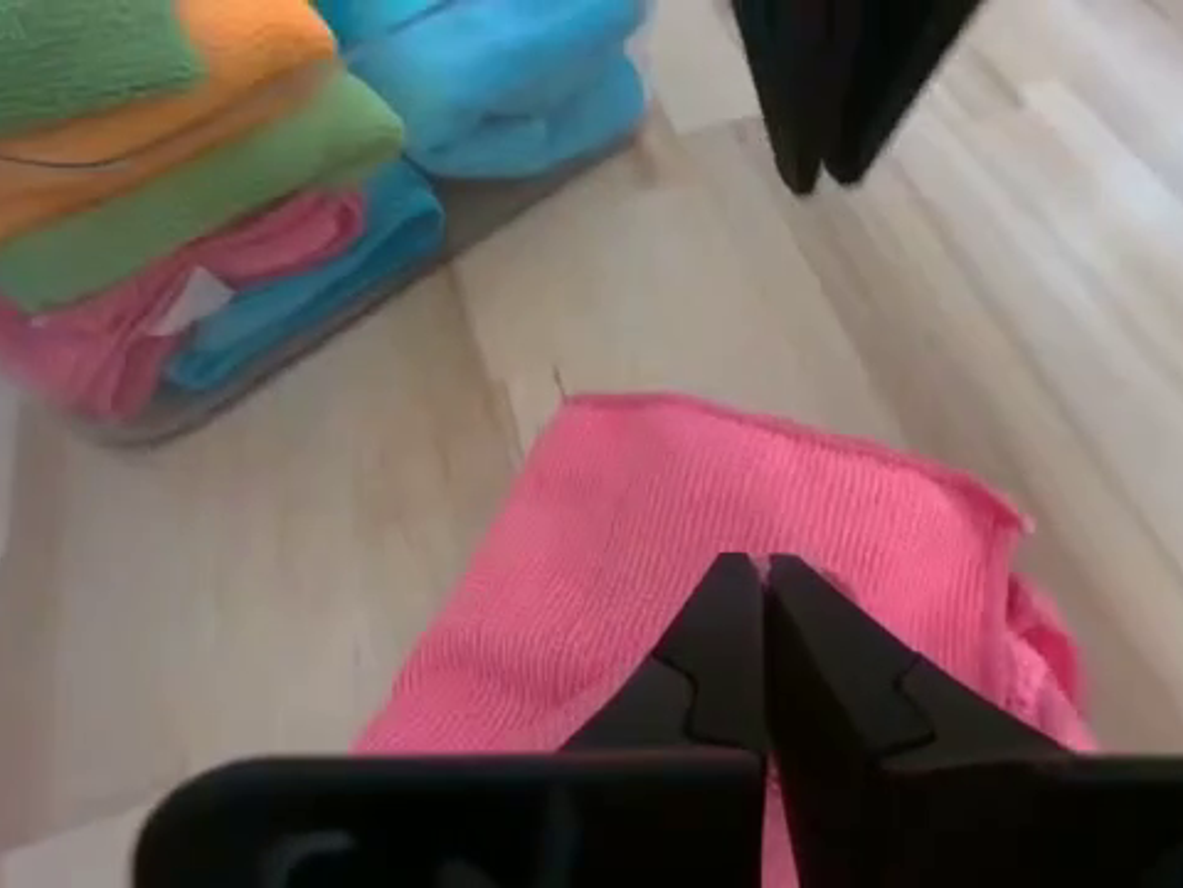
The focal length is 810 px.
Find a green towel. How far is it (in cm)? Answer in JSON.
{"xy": [326, 144], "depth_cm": 21.0}
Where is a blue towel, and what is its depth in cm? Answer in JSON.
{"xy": [277, 309], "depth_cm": 23.4}
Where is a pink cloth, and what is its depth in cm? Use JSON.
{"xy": [508, 694], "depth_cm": 17.1}
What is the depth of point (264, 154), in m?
0.199
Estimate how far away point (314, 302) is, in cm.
24.2
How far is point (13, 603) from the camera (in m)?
0.209
